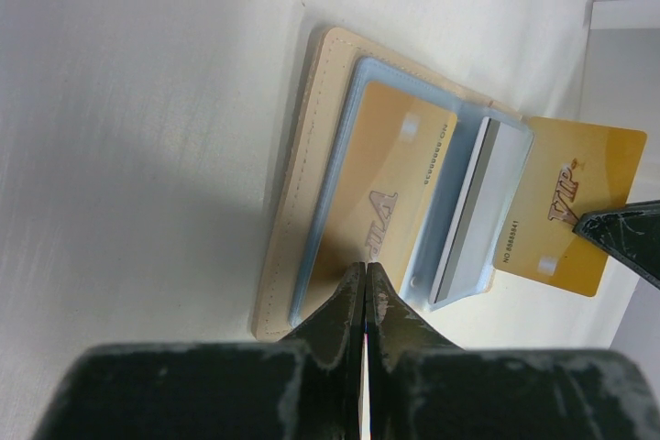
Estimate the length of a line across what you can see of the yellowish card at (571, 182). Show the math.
Physical size ≈ 8.4 cm
Opposite edges: (541, 281), (589, 124)
Apparent size = √((589 - 541)² + (281 - 124)²) = 164 px
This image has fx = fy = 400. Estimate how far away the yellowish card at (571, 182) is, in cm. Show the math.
Distance from the camera = focal length × physical size / apparent size = 400 × 8.4 / 164 = 20.5 cm
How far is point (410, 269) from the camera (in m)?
0.179
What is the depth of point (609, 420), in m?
0.030
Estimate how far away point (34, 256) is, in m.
0.086
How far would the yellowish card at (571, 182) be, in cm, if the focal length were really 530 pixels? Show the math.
Distance from the camera = focal length × physical size / apparent size = 530 × 8.4 / 164 = 27.1 cm
